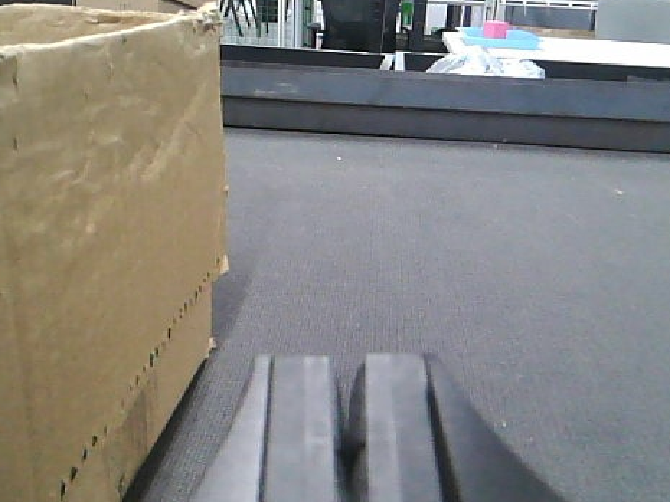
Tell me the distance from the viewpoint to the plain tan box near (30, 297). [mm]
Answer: 169 millimeters.
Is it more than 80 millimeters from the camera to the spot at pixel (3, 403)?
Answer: Yes.
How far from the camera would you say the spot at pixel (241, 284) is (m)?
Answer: 0.565 meters.
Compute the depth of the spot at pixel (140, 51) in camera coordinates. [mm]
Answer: 266 millimeters.
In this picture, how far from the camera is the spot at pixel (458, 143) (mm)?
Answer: 940 millimeters.
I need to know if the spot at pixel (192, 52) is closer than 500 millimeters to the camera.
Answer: Yes.
